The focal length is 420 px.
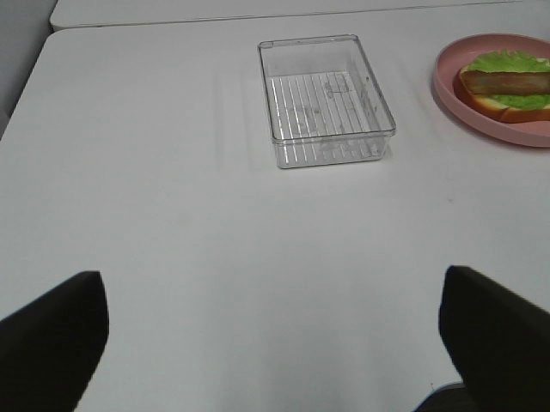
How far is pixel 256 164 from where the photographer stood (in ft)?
1.591

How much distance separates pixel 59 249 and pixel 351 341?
0.936ft

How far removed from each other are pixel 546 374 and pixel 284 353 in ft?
0.943

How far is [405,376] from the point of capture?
33.3cm

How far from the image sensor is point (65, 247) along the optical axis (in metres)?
0.415

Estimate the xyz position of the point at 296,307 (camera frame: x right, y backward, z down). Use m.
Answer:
(0.020, -0.371, 0.105)

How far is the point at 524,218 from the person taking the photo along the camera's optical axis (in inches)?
16.95

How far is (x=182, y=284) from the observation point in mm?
388

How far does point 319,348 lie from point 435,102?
359mm

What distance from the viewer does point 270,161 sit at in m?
0.488

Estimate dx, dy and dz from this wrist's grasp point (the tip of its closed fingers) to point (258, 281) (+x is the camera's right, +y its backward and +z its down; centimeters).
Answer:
(-1.4, -26.7, 5.5)

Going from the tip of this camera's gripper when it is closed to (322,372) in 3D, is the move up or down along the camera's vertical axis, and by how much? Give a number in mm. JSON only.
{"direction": "down", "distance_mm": 114}

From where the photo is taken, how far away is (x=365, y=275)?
0.391 meters

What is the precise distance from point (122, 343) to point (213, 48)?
44.2 centimetres

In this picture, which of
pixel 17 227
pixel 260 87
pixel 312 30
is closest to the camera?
pixel 17 227

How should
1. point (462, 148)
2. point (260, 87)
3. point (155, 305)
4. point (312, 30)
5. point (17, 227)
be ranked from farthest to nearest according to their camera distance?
point (312, 30) → point (260, 87) → point (462, 148) → point (17, 227) → point (155, 305)

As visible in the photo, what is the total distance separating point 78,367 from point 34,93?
56.5 centimetres

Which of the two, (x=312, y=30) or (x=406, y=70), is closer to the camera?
(x=406, y=70)

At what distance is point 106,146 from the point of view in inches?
19.88

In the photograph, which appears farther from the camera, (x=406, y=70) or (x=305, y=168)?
(x=406, y=70)

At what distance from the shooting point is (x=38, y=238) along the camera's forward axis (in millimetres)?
422

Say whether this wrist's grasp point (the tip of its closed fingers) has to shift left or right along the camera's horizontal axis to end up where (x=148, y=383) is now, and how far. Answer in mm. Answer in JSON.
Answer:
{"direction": "left", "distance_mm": 97}

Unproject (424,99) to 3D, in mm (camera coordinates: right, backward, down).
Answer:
(196, -555, -115)

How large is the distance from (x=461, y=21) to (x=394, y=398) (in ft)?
1.915

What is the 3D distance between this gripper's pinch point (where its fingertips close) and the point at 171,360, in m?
0.261

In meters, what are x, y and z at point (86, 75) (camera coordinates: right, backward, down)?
(-0.260, -0.596, -0.155)

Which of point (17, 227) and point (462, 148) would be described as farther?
point (462, 148)
